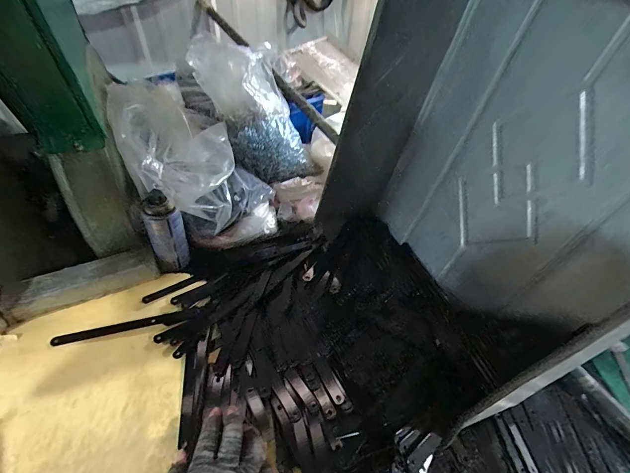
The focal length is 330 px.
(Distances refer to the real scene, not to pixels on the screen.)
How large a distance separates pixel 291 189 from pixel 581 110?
0.472m

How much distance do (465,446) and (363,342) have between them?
0.584 feet

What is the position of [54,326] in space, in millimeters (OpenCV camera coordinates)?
(-396, 137, 508)

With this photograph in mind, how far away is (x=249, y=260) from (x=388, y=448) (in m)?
0.366

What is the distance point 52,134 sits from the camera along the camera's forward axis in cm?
48.0

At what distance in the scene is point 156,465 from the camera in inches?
15.77

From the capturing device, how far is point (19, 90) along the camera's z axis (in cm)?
40.2

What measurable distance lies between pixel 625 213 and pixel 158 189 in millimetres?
579

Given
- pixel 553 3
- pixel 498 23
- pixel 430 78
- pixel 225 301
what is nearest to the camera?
pixel 553 3

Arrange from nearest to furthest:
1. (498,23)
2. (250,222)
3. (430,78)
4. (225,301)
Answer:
(498,23), (430,78), (225,301), (250,222)

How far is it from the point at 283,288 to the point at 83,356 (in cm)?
30.5

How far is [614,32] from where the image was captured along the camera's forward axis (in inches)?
12.33

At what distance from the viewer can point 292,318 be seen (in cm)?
51.7

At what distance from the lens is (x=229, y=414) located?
416mm

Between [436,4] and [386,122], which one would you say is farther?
[386,122]

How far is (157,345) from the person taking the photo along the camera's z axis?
504 millimetres

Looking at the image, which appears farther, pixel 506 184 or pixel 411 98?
pixel 411 98

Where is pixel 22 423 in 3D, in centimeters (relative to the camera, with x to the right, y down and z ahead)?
(-36.5, 23.2, 41.5)

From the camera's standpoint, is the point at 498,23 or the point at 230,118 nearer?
the point at 498,23

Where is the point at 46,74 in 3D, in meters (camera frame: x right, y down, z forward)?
(-0.304, -0.183, 0.378)

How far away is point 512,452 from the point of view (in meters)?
0.429

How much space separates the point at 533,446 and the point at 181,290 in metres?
0.561

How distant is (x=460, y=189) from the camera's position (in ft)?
1.640
